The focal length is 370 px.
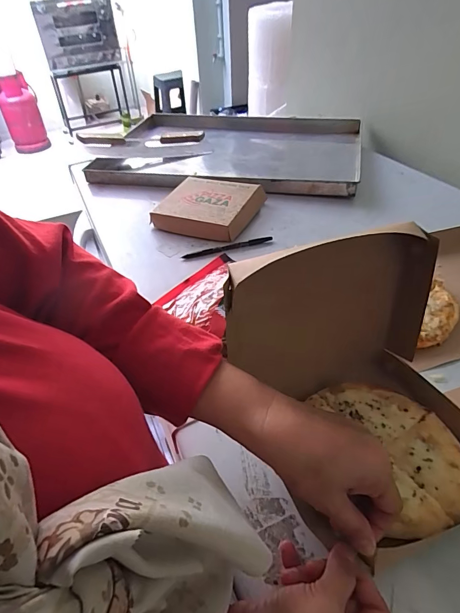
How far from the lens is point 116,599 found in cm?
13.6

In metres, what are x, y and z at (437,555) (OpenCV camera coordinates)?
(0.158, 0.190, 0.293)

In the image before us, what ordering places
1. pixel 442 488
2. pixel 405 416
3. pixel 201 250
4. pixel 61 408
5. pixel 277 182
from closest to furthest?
pixel 61 408, pixel 442 488, pixel 405 416, pixel 201 250, pixel 277 182

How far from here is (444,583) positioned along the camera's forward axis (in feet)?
0.924

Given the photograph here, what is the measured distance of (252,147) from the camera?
3.488 ft

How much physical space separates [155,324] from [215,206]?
42.7 centimetres

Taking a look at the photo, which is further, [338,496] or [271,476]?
[271,476]

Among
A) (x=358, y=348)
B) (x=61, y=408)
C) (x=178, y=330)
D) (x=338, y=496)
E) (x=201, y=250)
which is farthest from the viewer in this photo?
(x=201, y=250)

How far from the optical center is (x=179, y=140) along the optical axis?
3.211 feet

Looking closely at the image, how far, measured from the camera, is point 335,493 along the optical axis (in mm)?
236

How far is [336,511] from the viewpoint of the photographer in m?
0.243

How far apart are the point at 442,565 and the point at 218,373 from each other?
22.6 centimetres

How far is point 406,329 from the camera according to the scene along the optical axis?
1.225 feet

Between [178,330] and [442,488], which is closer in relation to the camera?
[178,330]

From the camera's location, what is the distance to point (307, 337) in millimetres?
435

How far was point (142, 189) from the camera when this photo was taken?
810 mm

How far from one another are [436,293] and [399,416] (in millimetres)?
207

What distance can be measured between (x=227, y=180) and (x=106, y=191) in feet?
0.982

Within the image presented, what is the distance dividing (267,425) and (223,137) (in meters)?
0.997

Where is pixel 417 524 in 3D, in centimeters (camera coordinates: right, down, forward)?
(14.2, 16.5, 28.9)

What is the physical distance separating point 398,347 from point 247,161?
26.56 inches

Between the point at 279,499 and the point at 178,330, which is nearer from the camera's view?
the point at 178,330

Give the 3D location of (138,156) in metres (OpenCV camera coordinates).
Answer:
(-0.228, -0.374, 0.910)
